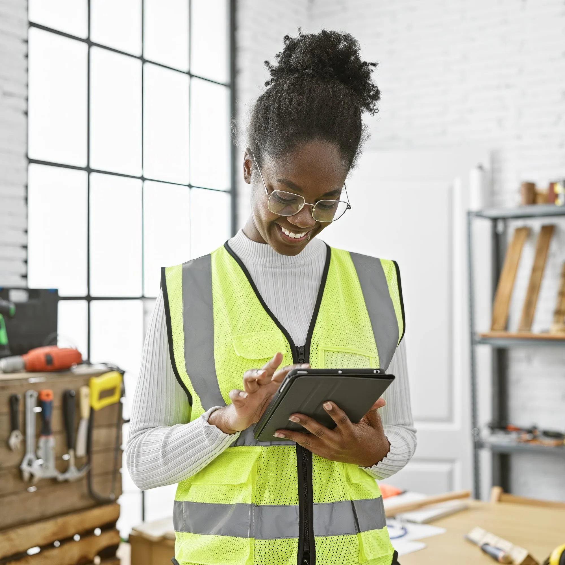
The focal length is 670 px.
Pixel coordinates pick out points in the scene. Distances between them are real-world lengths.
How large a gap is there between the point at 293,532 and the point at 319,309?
1.32ft

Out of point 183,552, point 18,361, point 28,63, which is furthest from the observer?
point 28,63

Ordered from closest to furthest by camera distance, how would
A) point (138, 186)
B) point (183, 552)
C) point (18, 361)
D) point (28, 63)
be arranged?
1. point (183, 552)
2. point (18, 361)
3. point (28, 63)
4. point (138, 186)

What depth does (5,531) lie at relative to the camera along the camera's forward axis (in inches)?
80.3

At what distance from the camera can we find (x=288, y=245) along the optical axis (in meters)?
1.28

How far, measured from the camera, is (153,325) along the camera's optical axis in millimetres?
1253

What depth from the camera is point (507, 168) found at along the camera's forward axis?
167 inches

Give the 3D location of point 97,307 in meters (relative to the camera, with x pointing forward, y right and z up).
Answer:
(3.46, -0.95, -0.13)

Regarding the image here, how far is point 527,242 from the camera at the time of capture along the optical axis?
416 centimetres

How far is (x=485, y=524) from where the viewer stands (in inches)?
89.6

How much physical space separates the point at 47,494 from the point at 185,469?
1220 mm

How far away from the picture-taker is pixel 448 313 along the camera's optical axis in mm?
4184

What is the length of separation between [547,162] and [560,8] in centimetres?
92

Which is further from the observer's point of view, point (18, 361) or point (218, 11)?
point (218, 11)

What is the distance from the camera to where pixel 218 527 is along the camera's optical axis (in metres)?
1.18

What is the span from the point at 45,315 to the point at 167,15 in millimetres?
2206

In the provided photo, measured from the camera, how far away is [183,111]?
13.3 ft

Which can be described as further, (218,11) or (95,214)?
(218,11)

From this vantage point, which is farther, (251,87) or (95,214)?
(251,87)

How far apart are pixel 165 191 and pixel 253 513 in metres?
2.95

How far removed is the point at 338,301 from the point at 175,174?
112 inches

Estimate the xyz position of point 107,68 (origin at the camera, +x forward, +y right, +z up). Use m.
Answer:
(3.52, -0.91, 1.12)

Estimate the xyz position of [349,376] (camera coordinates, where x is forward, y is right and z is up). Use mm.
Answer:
(1049, 105, -147)
